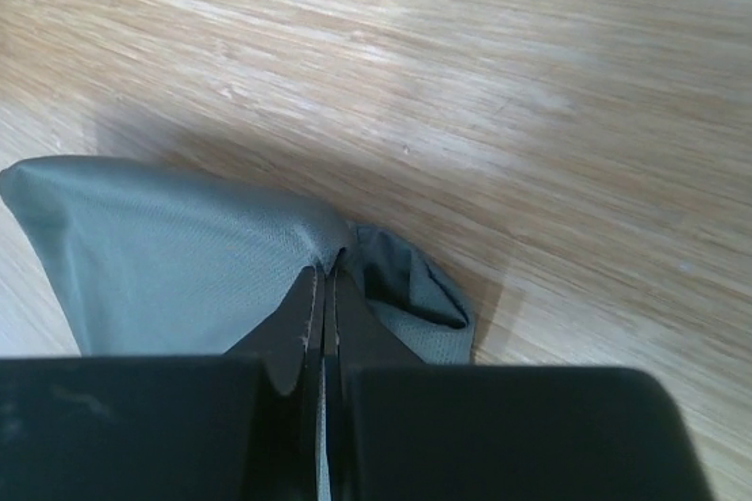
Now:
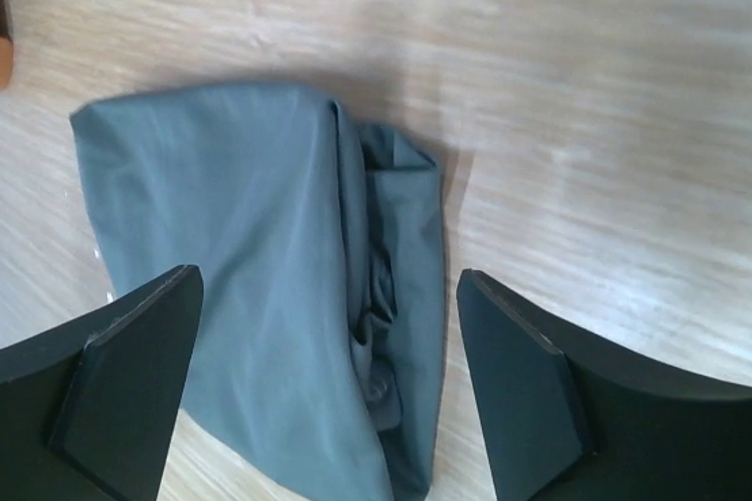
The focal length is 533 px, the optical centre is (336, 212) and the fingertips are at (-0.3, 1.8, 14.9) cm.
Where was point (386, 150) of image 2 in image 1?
[398, 269]
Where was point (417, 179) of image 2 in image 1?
[443, 337]
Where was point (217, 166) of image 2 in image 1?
[176, 273]
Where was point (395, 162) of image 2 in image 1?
[412, 297]
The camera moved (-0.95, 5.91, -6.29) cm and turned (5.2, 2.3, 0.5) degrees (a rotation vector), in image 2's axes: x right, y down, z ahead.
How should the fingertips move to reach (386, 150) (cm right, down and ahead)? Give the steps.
Same point in image 1: (398, 269)
Lens distortion: small
With the camera's turn undone = (398, 269) rotated by (-5.2, -2.3, -0.5) degrees = (378, 318)
Disparity in y = 318 - 150 = 168 px
Pixels from centre = 318 - 212 = 106 px
Depth = (focal length * move down - pixels from centre * move ahead) / disparity = (533 * 5.91 - 106 * (-6.29)) / 168 = (3150.03 - (-666.74)) / 168 = 3816.77 / 168 = 22.7 cm
Right of the camera = (x - centre x) * depth / focal length = (386 - 336) * 22.7 / 533 = 2.1 cm
Down from the camera = (y - centre y) * depth / focal length = (150 - 212) * 22.7 / 533 = -2.6 cm
Offset = (right, down, depth) - fingertips = (2.1, -2.6, 22.7) - (-0.3, 1.8, 14.9) = (2.4, -4.4, 7.8) cm
Between the fingers? no
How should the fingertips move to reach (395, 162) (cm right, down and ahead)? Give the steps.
Same point in image 1: (412, 297)
Lens distortion: small
With the camera's turn undone = (412, 297) rotated by (-5.2, -2.3, -0.5) degrees = (392, 346)
Disparity in y = 346 - 162 = 184 px
Pixels from centre = 346 - 212 = 134 px
Depth = (focal length * move down - pixels from centre * move ahead) / disparity = (533 * 5.91 - 134 * (-6.29)) / 184 = (3150.03 - (-842.86)) / 184 = 3992.89 / 184 = 21.7 cm
Right of the camera = (x - centre x) * depth / focal length = (395 - 336) * 21.7 / 533 = 2.4 cm
Down from the camera = (y - centre y) * depth / focal length = (162 - 212) * 21.7 / 533 = -2.0 cm
Offset = (right, down, depth) - fingertips = (2.4, -2.0, 21.7) - (-0.3, 1.8, 14.9) = (2.7, -3.8, 6.8) cm
Between the fingers? no
